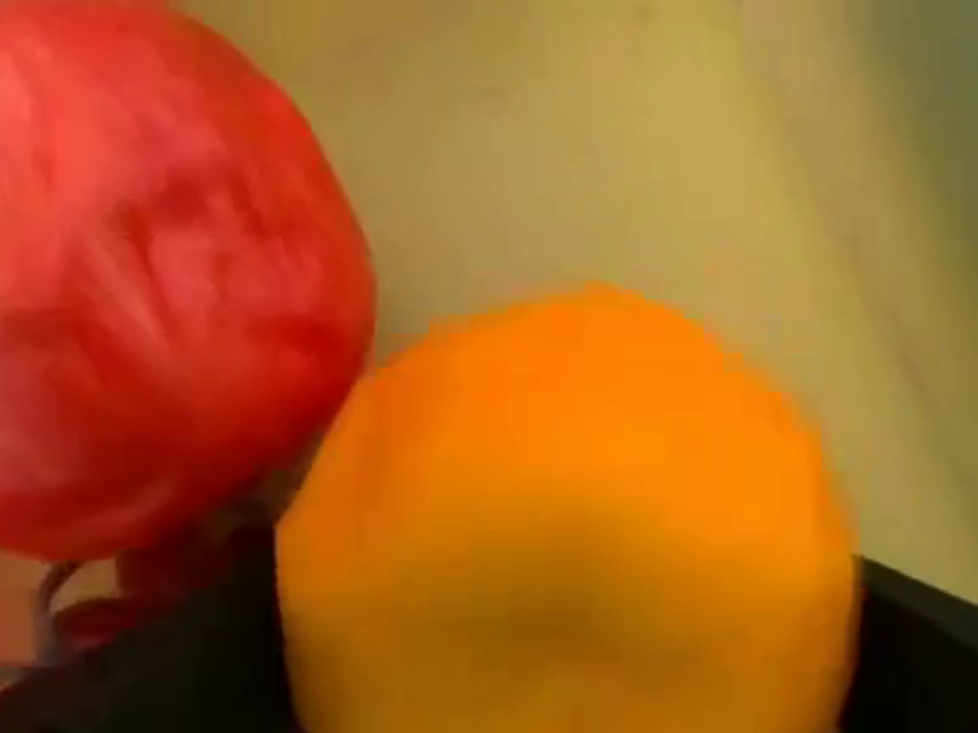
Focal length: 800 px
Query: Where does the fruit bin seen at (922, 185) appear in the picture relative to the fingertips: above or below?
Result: In the picture, the fruit bin seen at (922, 185) is above the fingertips.
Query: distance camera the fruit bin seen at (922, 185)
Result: I'd say 141 millimeters.
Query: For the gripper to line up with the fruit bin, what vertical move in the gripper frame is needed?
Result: You need 49 millimeters up.
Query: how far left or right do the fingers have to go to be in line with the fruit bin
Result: It's 70 millimeters to the right.
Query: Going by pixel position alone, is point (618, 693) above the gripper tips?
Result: No.
